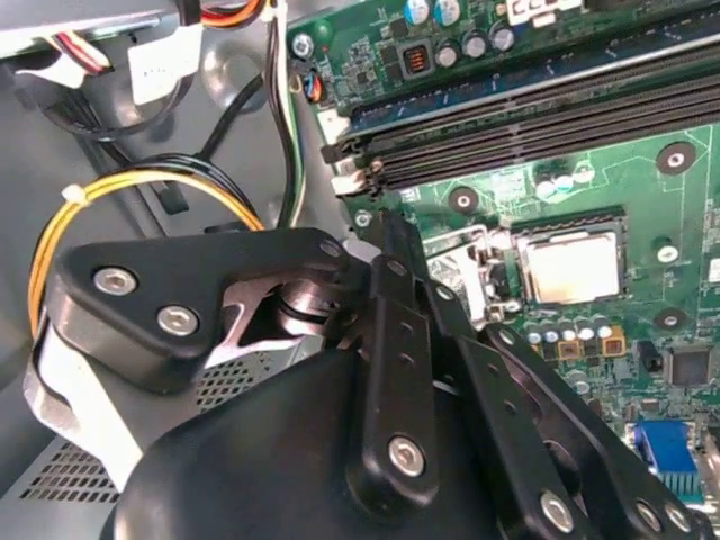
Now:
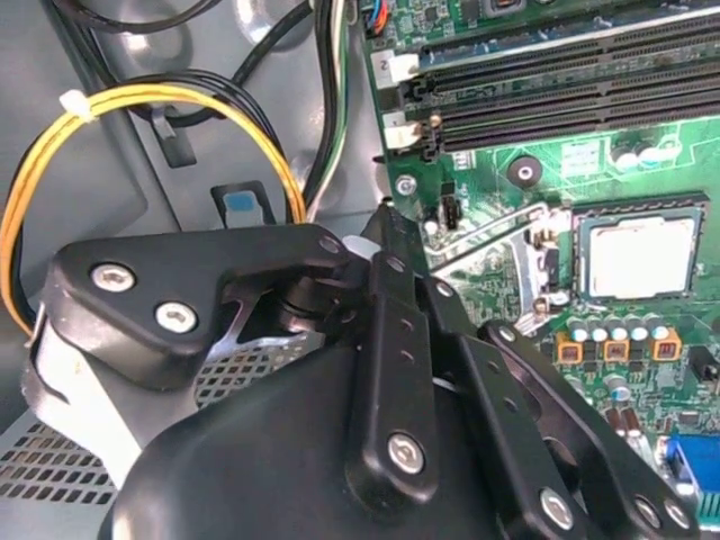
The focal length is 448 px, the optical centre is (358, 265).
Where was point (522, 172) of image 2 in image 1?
[461, 201]
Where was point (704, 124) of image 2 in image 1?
[610, 150]
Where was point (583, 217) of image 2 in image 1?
[518, 236]
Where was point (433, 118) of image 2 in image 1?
[375, 163]
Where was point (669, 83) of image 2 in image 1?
[570, 121]
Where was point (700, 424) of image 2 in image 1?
[661, 411]
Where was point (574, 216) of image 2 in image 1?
[511, 235]
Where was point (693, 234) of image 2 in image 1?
[617, 244]
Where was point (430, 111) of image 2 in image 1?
[372, 158]
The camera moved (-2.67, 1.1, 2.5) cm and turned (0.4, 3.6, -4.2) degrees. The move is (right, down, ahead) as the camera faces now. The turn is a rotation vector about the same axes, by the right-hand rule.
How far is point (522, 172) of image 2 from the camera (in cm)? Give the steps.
Match in image 1: (461, 201)
Lens distortion: small
With the camera's turn undone = (461, 201) rotated by (-0.4, -3.6, 4.2) degrees = (436, 212)
Disparity in x = 436 - 522 = -86 px
Pixels from centre = 436 - 358 = 78 px
Depth = (focal length * move right - pixels from centre * move ahead) / disparity = (448 * (-2.67) - 78 * 2.5) / (-86) = (-1196.16 - 195) / (-86) = -1391.16 / (-86) = 16.2 cm
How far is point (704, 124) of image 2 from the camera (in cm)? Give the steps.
Match in image 1: (610, 150)
Lens distortion: small
With the camera's turn undone = (610, 150) rotated by (-0.4, -3.6, 4.2) degrees = (581, 174)
Disparity in x = 581 - 704 = -123 px
Pixels from centre = 581 - 358 = 223 px
Depth = (focal length * move right - pixels from centre * move ahead) / disparity = (448 * (-2.67) - 223 * 2.5) / (-123) = (-1196.16 - 557.5) / (-123) = -1753.66 / (-123) = 14.3 cm
